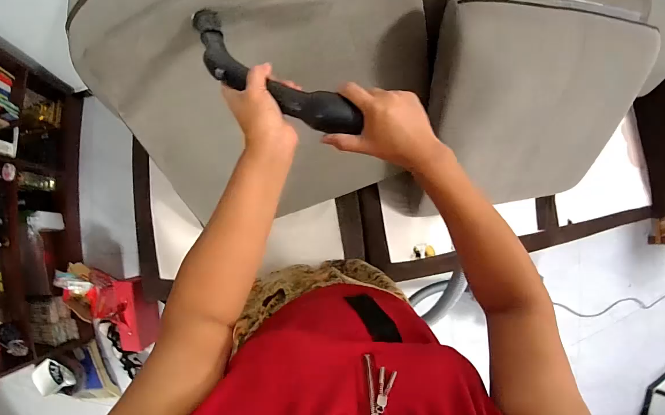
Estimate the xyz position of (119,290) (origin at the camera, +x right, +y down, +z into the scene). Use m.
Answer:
(-0.800, 0.334, 1.144)

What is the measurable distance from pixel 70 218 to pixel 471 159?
5.436 ft

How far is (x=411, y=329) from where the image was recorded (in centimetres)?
41.9

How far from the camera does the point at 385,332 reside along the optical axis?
1.309 ft

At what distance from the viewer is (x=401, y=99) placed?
1.306 feet

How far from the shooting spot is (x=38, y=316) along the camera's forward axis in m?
0.984

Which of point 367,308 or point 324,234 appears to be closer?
point 367,308

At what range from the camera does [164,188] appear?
3.857ft

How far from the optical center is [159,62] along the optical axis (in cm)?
63.9

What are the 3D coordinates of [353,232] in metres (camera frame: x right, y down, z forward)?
(0.072, 0.084, 1.204)

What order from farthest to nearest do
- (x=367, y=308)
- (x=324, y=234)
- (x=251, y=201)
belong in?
1. (x=324, y=234)
2. (x=367, y=308)
3. (x=251, y=201)

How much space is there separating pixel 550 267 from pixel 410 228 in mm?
874

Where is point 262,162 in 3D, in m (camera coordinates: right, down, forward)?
(-0.077, -0.049, 0.381)

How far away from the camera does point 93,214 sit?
144.7cm

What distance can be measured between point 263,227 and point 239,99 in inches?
6.06

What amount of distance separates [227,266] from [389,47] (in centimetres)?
63.3

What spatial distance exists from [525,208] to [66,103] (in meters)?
2.085

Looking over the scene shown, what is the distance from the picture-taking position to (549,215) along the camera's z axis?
1.271m

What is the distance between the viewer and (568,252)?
57.33 inches

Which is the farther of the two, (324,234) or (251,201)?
(324,234)

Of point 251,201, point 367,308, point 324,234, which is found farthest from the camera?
point 324,234

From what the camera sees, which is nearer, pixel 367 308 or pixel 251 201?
pixel 251 201

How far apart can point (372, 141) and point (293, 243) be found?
2.492 ft
